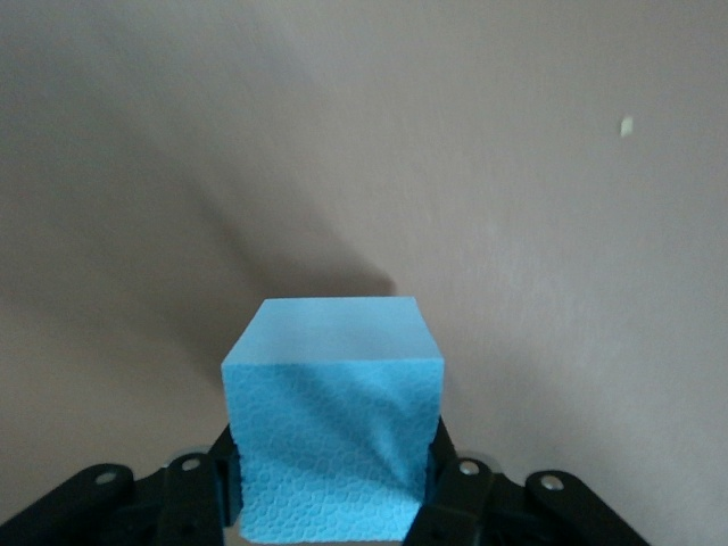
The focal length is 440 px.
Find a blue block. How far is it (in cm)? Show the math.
Position in the image: (332, 380)
Edge pixels: (230, 422), (438, 416)
Size in pixels = sqrt((438 - 230)^2 + (422 - 416)^2) = 208 px
Physical size: about 5.6 cm
Distance from the camera = focal length * physical size / size in pixels = 440 * 5.6 / 208 = 11.8 cm
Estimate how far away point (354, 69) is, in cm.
16.6
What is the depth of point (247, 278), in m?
0.181
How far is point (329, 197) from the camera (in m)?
0.176
